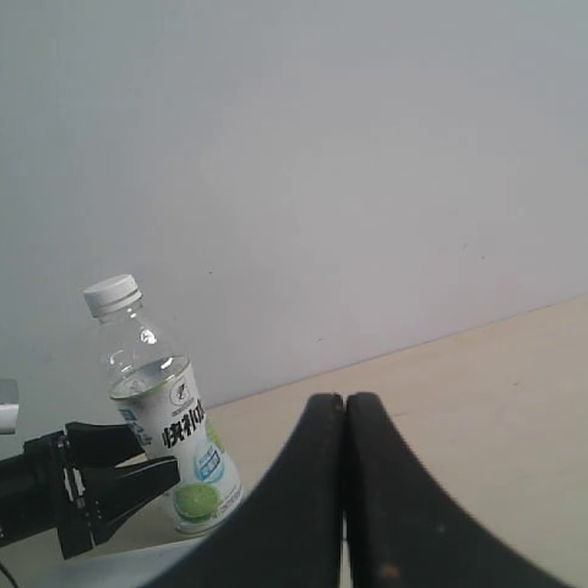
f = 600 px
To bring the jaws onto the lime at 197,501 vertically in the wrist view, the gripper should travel twenty-seven centimetres down.
